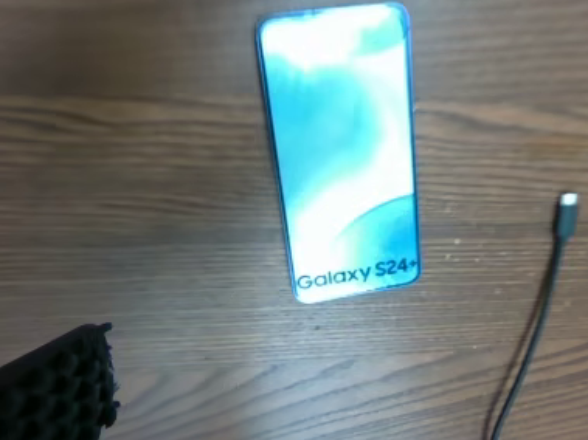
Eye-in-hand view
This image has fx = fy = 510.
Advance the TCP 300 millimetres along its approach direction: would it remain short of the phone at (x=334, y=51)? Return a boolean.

False

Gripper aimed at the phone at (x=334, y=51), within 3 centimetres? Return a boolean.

True

